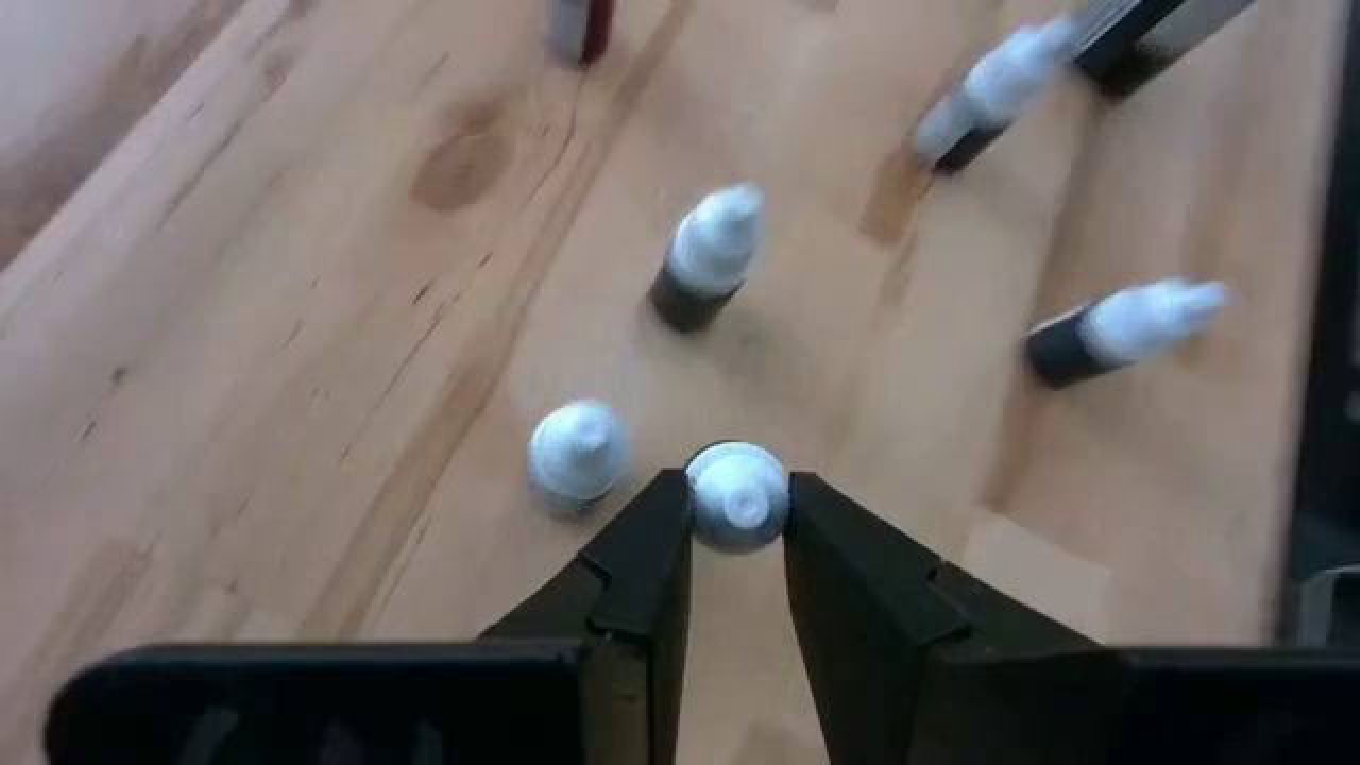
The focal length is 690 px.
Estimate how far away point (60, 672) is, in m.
0.128
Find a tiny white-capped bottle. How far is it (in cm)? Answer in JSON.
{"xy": [579, 443], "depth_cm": 11.2}
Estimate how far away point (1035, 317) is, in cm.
19.9
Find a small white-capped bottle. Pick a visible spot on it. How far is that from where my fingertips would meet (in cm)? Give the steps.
Where the fingertips would meet: pixel (749, 508), depth ≈ 11.0 cm
Small white-capped bottle: pixel (974, 113), depth ≈ 18.0 cm
Forward = object depth − fingertip depth = 18.0 − 11.0 = 7.0 cm
Right of the fingertips ≈ 6.6 cm
Down from the fingertips ≈ -9.1 cm
Distance = √(forward² + right² + down²) = √(7.0² + 6.6² + (-9.1)²) = 13.2 cm
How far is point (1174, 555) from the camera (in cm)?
18.8
